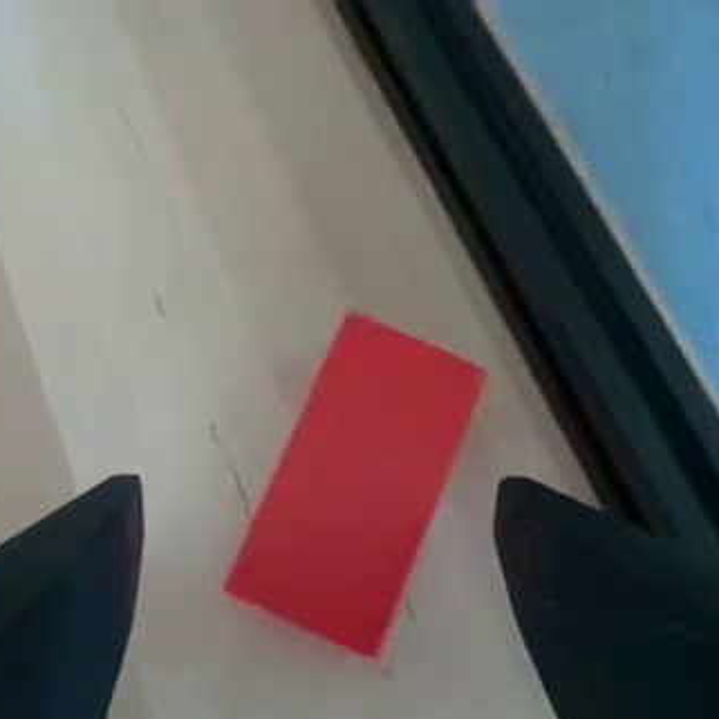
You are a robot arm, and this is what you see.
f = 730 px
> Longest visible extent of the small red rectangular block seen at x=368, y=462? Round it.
Best guess, 6 cm.
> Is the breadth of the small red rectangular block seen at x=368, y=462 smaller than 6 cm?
yes
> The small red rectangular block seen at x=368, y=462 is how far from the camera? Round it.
Maybe 13 cm.
